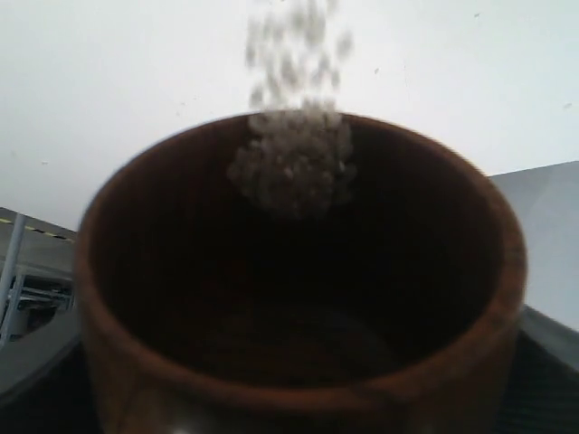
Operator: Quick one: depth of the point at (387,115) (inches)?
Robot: Around 12.3 inches.
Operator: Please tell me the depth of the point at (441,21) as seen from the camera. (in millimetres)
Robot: Around 230 millimetres.
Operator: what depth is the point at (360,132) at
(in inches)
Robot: Around 4.0 inches.
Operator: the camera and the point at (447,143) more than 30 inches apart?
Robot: No.
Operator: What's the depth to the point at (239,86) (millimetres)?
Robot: Around 287 millimetres.
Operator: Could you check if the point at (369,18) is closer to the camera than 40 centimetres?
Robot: Yes.
